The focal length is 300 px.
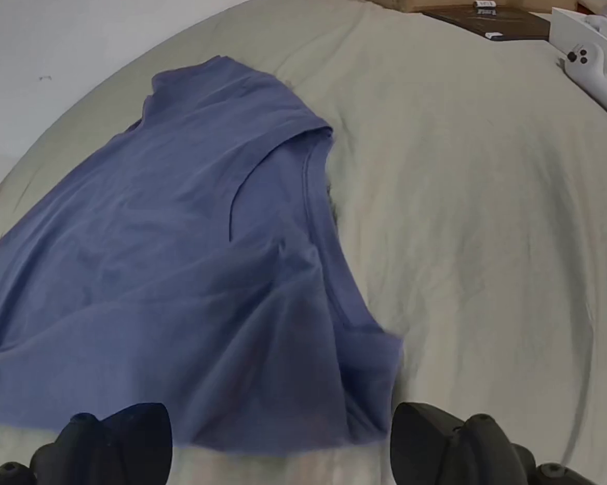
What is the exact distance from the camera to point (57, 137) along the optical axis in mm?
600

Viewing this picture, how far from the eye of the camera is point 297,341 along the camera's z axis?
152 mm

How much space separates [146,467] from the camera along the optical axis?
0.067 metres

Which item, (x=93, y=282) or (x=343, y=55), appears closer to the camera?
(x=93, y=282)

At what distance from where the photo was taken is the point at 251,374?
148mm

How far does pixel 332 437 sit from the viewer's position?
4.80 inches

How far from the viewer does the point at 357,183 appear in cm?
20.4

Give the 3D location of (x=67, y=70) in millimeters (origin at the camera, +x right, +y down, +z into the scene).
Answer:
(-770, -628, 681)

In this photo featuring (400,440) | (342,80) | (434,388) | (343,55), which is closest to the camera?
(400,440)

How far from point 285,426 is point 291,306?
66mm

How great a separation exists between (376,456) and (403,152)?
19.8 cm

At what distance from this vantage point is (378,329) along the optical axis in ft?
0.485

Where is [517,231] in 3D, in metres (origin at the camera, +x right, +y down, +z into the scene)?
(0.134, -0.011, 0.156)

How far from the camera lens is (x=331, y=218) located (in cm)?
19.0

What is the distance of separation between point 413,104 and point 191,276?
0.234 meters

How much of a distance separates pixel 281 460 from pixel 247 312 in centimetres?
8.8

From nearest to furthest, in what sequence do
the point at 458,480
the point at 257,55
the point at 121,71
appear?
the point at 458,480, the point at 257,55, the point at 121,71

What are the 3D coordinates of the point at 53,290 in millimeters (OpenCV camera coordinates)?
(-267, 43, 236)

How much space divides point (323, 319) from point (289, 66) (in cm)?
32.2

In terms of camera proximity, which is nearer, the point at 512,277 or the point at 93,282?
the point at 512,277

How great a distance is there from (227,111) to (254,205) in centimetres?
14.3

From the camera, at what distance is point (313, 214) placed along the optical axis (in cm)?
19.2

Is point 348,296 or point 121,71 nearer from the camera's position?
point 348,296
